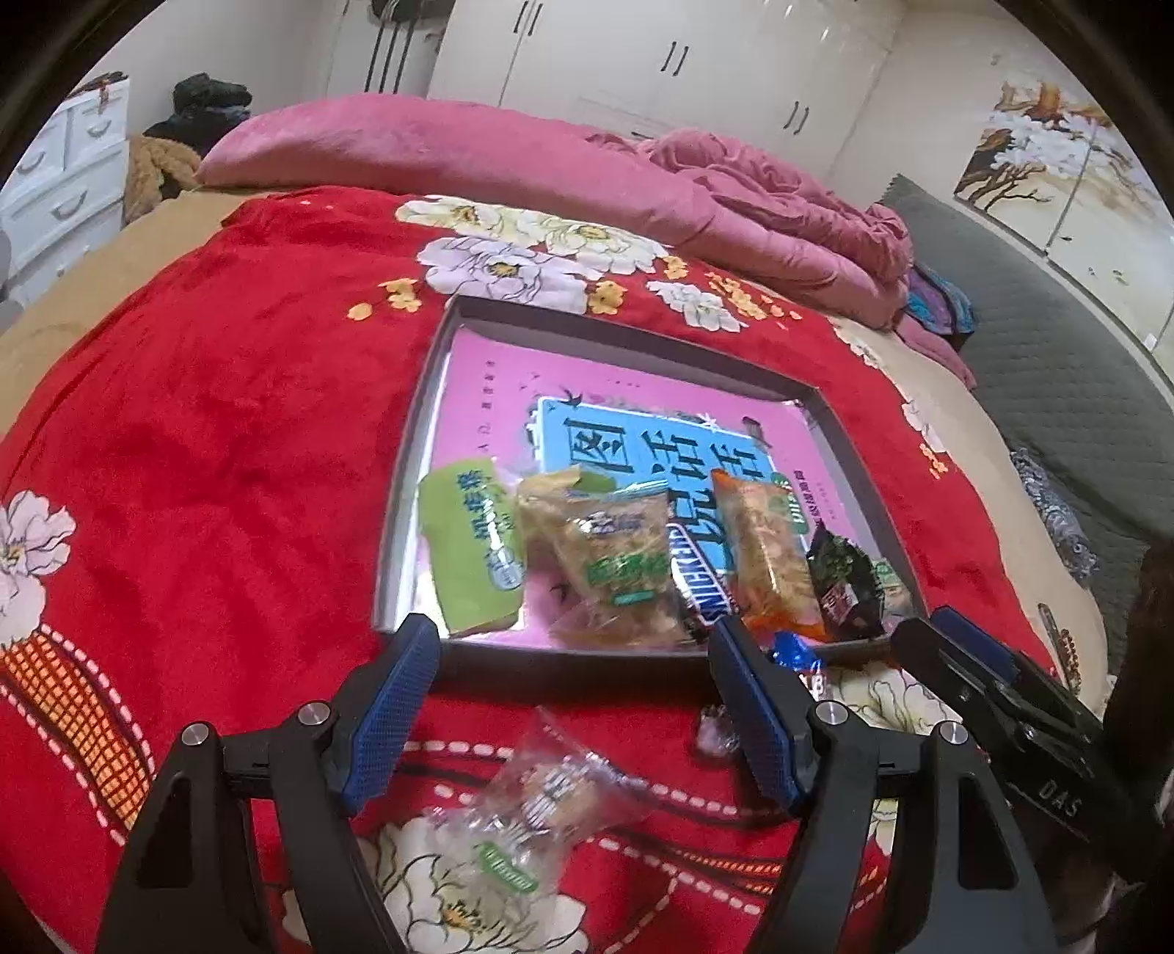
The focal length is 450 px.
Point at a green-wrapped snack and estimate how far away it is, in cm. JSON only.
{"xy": [467, 508], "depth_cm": 18.7}
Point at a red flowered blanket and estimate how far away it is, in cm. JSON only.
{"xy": [197, 468], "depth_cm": 16.6}
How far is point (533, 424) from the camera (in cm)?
25.4
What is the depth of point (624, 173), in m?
0.538
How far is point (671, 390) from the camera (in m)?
0.316
